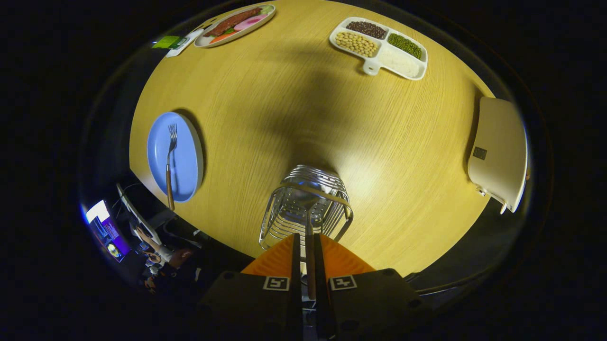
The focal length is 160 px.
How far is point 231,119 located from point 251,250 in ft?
1.036

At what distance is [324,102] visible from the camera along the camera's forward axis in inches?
7.43

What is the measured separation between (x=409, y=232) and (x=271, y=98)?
0.362 m

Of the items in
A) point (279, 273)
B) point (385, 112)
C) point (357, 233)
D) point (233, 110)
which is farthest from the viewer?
point (357, 233)

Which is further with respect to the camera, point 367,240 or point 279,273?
point 367,240

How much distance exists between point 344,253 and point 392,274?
46 millimetres

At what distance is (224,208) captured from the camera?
0.274 meters

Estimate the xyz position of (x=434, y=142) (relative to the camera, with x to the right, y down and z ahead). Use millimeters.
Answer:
(199, -62, 177)

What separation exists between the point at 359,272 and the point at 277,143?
0.669 feet

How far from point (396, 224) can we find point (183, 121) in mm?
434

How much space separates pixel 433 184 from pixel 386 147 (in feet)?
0.395

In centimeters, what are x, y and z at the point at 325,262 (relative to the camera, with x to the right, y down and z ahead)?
(1.3, 6.7, 9.1)

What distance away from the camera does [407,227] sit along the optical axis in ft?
0.761

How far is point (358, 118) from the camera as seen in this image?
0.619 feet

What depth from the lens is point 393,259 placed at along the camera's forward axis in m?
0.266

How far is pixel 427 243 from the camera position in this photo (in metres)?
0.243

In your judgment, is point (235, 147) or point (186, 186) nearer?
point (235, 147)

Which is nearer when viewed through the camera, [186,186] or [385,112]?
[385,112]

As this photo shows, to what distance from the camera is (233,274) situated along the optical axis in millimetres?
64

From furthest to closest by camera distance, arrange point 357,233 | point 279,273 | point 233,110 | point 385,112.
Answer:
point 357,233
point 233,110
point 385,112
point 279,273

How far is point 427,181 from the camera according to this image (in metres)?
0.200

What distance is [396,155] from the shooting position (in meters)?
0.196

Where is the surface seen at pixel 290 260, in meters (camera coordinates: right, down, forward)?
(-0.011, 0.067, 0.094)
